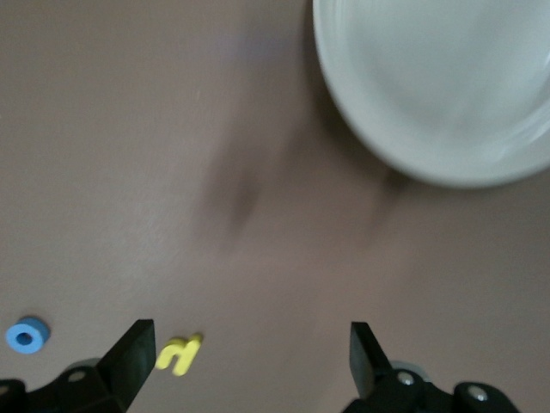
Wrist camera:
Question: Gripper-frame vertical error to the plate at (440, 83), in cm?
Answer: Up 13.0 centimeters

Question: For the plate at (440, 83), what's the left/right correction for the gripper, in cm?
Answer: Right 11.2 centimeters

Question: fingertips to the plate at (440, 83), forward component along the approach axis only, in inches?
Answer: Around 2.1 inches

